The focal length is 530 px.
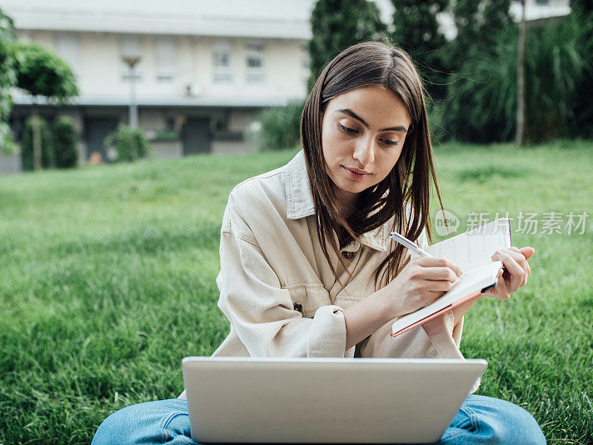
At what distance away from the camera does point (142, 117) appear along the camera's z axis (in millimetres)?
16645

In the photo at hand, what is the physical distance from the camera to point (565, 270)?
8.69 feet

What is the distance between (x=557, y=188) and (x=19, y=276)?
3.77 metres

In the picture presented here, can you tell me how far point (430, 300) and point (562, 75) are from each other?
6101 millimetres

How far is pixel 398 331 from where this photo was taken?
36.7 inches

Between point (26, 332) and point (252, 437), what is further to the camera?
point (26, 332)

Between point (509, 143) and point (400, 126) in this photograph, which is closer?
point (400, 126)

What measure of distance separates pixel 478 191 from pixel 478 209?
0.52 m

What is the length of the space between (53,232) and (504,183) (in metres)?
3.55

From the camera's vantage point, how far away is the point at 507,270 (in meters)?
1.06

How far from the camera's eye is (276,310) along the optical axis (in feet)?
3.70

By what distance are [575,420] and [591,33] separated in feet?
21.0

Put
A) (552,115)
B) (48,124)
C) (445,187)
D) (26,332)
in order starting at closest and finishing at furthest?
(26,332)
(445,187)
(552,115)
(48,124)

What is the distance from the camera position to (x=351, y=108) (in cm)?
112

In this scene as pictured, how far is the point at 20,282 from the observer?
104 inches

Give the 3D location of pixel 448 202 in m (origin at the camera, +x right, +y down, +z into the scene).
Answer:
(1.18, -0.15, 4.14)

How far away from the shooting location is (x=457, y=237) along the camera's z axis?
119 cm

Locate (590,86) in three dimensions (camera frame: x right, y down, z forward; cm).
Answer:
(351, -162, 638)

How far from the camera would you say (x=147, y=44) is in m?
16.2

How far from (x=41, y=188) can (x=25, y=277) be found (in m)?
4.10

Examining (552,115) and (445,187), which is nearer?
(445,187)

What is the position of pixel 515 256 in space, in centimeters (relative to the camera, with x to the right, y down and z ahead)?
(43, 7, 105)

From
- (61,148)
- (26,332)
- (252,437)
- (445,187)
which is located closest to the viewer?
(252,437)
